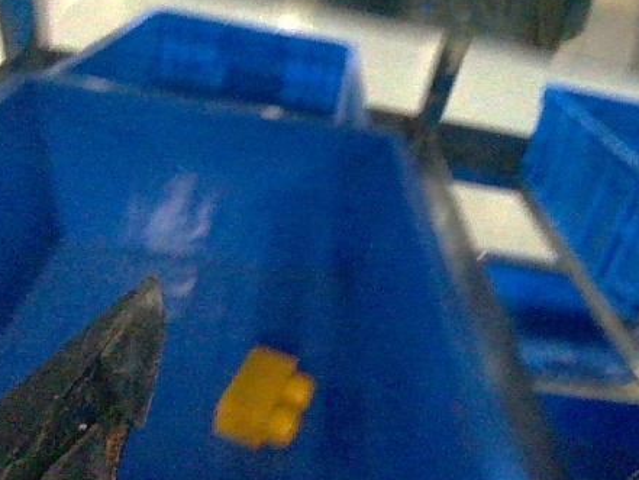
the orange-yellow block at <262, 398> how wide
Report lengths in cm. Roughly is fine. Answer: roughly 6 cm
Work out how far the orange-yellow block at <262, 398> is from the camera's viewpoint. Report lengths in cm. Roughly is fine. Answer: roughly 43 cm
